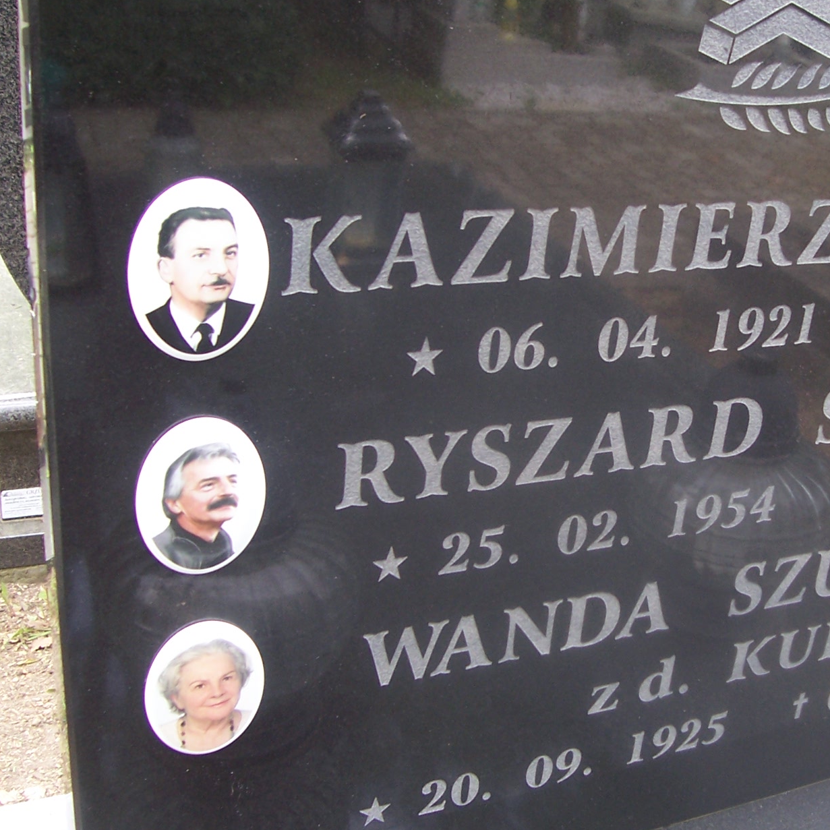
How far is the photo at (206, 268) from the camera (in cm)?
102.5
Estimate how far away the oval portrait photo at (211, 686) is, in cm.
120.0
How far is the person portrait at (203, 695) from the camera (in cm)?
120.4
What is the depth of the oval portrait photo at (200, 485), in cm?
111.2
